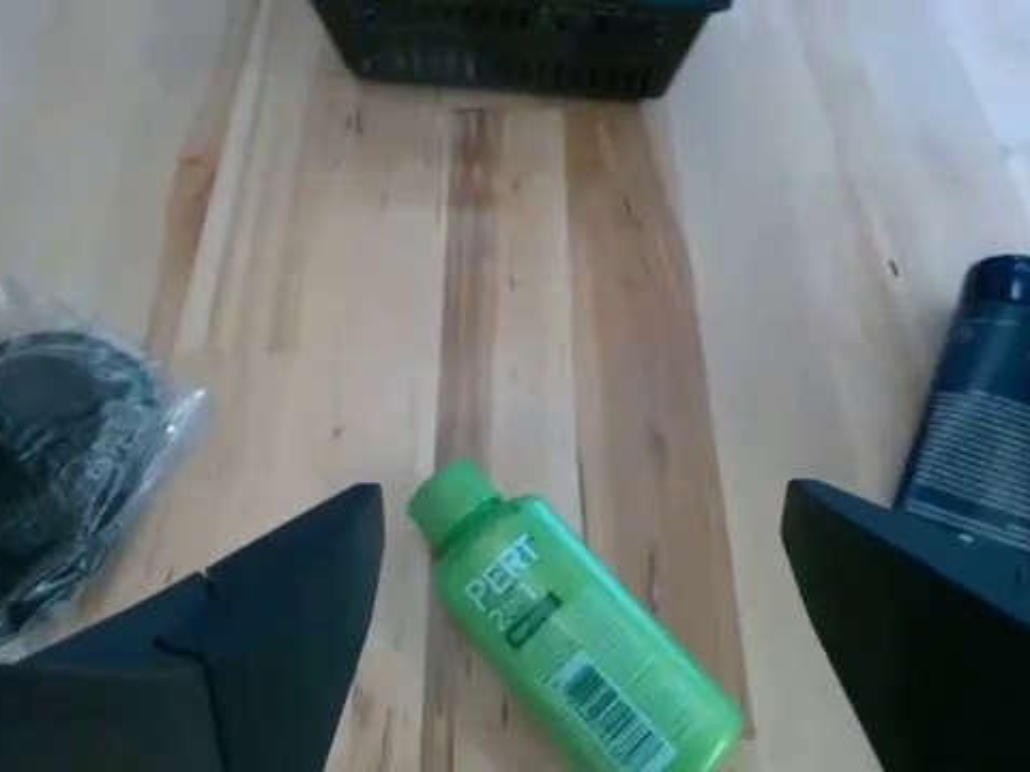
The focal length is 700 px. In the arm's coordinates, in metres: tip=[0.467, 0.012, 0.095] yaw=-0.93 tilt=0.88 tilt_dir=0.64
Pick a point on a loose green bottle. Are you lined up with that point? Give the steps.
Loose green bottle: at (569, 629)
Spot straight below the gripper: (574, 603)
Offset right in the picture ≈ -0.001 m
Offset up in the picture ≈ -0.006 m
Picture right, in the arm's axes = (cos(yaw), sin(yaw)) = (cos(-0.93), sin(-0.93)) = (0.598, -0.802)
Picture up, in the arm's axes = (-sin(yaw), cos(yaw)) = (0.802, 0.598)
Move = offset right × picture right + offset up × picture up = -0.001 × (0.598, -0.802) + (-0.006) × (0.802, 0.598) = (-0.005, -0.003) m
New position = tip + move = (0.467, 0.012) + (-0.005, -0.003) = (0.462, 0.009) m
Distance to move = √((-0.005)² + (-0.003)²) = 0.006 m
Lined up (within 0.02 m)? 0.006 < 0.02, so yes
